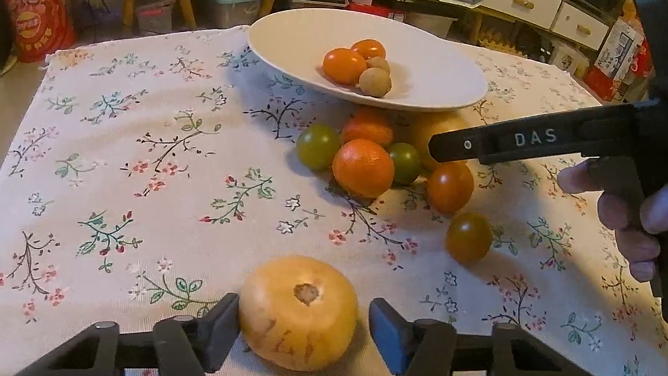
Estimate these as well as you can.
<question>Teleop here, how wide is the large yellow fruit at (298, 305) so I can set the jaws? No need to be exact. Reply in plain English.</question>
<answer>Something like 5 centimeters.</answer>
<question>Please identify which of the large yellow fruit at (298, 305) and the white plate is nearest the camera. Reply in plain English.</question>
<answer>The large yellow fruit is the nearer one.</answer>
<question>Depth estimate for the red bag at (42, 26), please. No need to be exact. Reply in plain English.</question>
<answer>Roughly 81 centimeters from the viewpoint.</answer>
